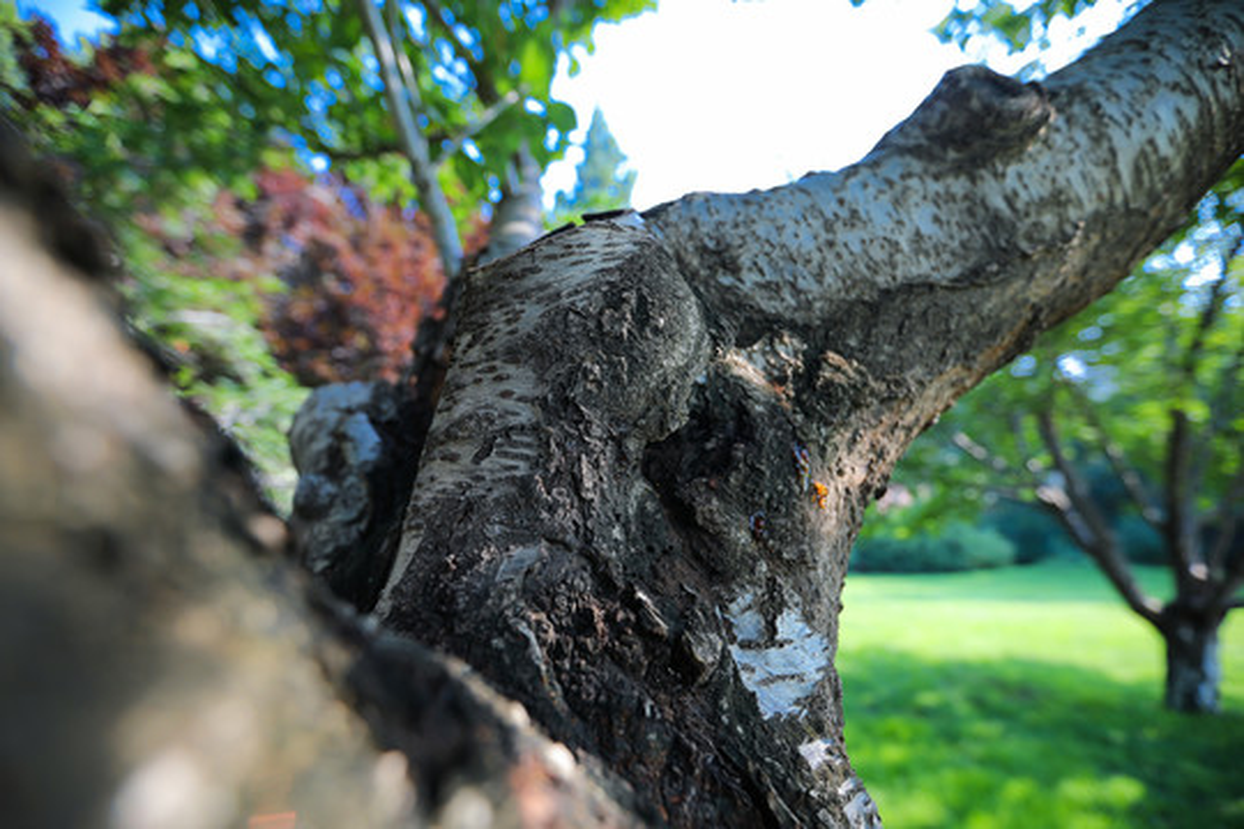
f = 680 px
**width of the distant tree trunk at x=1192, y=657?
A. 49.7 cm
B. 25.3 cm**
B

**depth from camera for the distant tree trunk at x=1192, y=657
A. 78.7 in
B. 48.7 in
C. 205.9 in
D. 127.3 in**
D

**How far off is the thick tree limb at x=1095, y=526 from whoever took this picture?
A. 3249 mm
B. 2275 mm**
A

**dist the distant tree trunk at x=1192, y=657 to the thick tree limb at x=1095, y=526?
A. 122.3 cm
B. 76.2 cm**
B

